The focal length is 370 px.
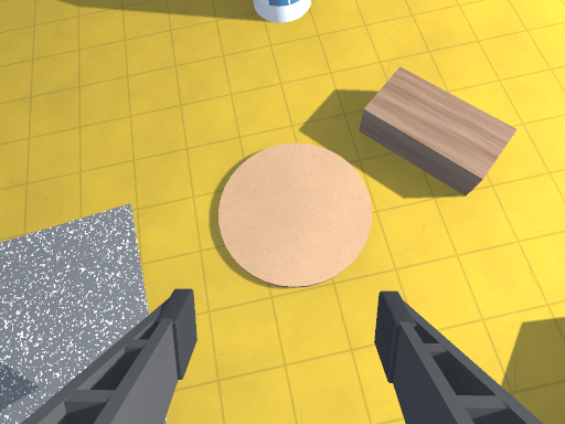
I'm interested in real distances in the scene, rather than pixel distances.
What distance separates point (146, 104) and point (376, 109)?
16.8 cm

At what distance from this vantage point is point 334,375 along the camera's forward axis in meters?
0.202

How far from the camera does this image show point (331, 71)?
0.276 metres

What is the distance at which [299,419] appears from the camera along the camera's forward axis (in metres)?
0.196

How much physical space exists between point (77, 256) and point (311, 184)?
0.155 metres

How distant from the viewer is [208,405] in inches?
7.91

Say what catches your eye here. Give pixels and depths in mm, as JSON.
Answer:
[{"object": "block", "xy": [435, 130], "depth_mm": 224}, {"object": "coaster", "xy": [295, 215], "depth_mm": 233}]

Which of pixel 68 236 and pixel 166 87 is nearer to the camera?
pixel 68 236

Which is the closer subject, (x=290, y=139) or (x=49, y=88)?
(x=290, y=139)

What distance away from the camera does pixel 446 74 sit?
0.881 ft

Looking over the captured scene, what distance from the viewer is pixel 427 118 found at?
8.96 inches

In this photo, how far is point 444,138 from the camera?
0.222m

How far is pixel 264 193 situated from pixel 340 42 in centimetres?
14.0

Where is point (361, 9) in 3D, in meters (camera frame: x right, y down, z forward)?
(0.063, -0.162, 0.296)

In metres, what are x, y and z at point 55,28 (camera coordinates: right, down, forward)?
(-0.190, -0.154, 0.310)

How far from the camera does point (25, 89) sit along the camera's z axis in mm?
288

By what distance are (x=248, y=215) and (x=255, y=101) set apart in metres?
0.091

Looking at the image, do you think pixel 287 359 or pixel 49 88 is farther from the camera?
pixel 49 88
